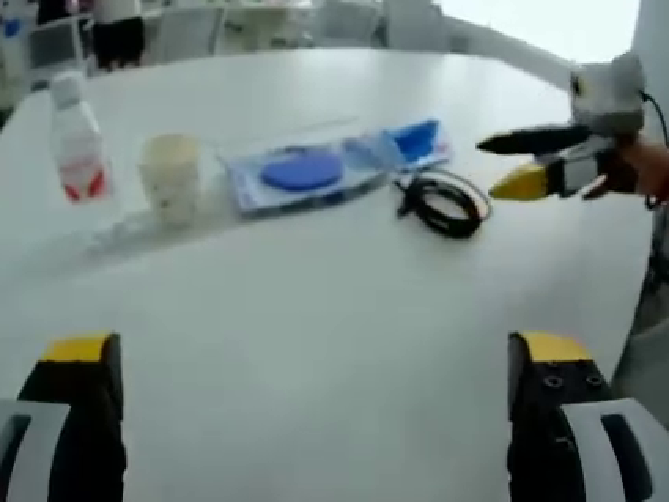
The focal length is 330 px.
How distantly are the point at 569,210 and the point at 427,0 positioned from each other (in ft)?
8.973

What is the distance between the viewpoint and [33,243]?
0.261 m

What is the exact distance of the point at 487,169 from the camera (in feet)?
1.663

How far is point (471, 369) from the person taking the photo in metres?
0.251

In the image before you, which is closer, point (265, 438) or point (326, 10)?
point (265, 438)

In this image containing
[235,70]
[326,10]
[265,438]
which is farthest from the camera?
[326,10]

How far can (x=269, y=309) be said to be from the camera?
27.3 centimetres

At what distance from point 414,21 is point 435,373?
5.450 feet

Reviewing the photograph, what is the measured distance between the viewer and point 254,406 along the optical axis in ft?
0.692

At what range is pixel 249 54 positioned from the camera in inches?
35.83

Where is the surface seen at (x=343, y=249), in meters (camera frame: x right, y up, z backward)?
(0.010, 0.002, -0.336)

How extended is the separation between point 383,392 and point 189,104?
0.599 m

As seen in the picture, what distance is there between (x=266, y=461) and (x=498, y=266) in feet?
0.977

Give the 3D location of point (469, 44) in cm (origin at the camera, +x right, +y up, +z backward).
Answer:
(113.0, 159.1, -214.2)

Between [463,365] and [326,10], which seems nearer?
[463,365]

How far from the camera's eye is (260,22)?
2.822 metres

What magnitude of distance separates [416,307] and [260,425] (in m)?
0.166

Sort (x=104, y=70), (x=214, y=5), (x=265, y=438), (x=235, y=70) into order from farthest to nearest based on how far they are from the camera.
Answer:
(x=104, y=70)
(x=214, y=5)
(x=235, y=70)
(x=265, y=438)

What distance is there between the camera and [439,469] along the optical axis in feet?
0.619

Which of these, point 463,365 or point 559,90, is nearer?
point 463,365

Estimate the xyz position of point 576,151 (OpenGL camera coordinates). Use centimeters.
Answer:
(20.5, 7.2, -21.6)

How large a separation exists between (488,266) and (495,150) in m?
0.127

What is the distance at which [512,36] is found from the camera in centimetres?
183.2
